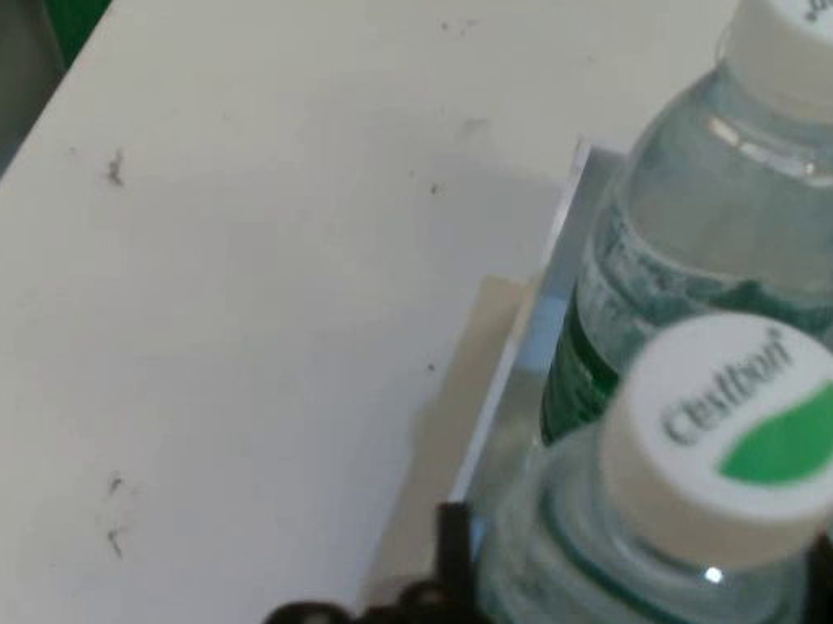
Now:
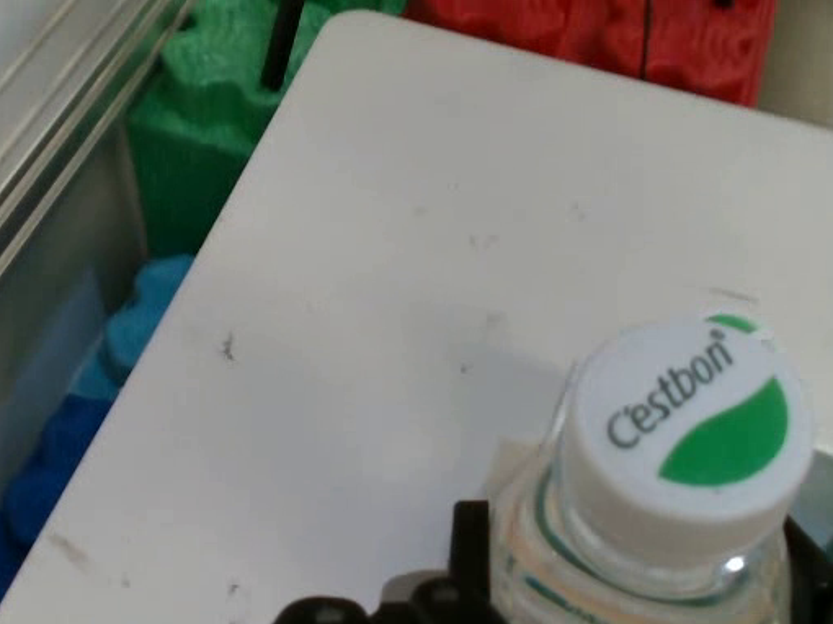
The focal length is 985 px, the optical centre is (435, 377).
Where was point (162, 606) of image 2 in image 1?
[15, 511]
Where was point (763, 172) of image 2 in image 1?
out of view
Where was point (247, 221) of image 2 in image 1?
[143, 11]
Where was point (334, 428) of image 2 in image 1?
[257, 270]
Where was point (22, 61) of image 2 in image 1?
out of view
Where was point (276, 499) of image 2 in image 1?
[178, 364]
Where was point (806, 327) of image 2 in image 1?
out of view
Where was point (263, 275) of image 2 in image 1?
[164, 77]
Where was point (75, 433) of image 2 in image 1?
hidden
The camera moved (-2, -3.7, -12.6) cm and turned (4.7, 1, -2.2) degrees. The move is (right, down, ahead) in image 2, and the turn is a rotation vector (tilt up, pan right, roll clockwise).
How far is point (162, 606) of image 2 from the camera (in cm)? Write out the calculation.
In image 1: (15, 511)
Lens distortion: small
Without the rotation = (15, 511) rotated by (-4.7, -1, 2.2) degrees = (-18, 579)
Disparity in x = -18 - 162 = -180 px
Pixels from centre = -18 - 435 = -453 px
Depth = (focal length * move right - pixels from centre * move ahead) / disparity = (985 * (-2) - (-453) * (-12.6)) / (-180) = (-1970 - 5707.8) / (-180) = -7677.8 / (-180) = 42.7 cm
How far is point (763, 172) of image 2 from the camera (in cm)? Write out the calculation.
In image 1: out of view, so can't triangulate
Estimated depth ~ 62.6 cm
